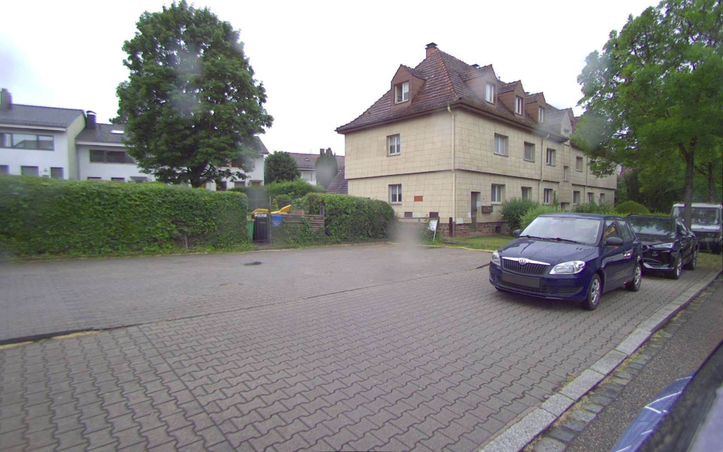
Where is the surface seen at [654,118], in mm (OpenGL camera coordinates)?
(10360, 3457, -13006)

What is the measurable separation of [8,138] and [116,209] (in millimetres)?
32195

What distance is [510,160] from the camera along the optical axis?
69.4 ft

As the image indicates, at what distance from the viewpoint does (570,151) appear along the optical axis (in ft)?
90.2

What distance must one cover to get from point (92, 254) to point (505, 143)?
1980cm

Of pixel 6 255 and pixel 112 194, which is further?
pixel 112 194

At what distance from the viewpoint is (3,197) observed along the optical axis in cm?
909

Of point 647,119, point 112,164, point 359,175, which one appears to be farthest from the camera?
point 112,164

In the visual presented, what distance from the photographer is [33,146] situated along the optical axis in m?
33.0

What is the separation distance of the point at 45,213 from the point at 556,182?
27.7 m

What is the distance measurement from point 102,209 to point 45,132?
3110 cm

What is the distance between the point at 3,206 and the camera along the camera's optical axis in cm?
907

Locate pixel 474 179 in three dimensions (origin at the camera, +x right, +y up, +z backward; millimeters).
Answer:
(5930, 2060, -18813)

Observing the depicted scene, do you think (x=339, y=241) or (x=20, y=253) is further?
(x=339, y=241)

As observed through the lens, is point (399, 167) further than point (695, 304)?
Yes

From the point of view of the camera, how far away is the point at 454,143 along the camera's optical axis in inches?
696

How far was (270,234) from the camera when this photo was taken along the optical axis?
14.0 metres

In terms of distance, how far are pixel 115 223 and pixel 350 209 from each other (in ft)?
29.3

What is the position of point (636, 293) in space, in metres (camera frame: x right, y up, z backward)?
(5.21, -1.29, -6.97)

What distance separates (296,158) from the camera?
59.5 metres

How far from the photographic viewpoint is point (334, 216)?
1628cm

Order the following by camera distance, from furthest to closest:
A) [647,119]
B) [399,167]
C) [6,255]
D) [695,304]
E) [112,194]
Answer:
[399,167] > [647,119] > [112,194] > [6,255] > [695,304]

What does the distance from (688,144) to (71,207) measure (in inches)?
804
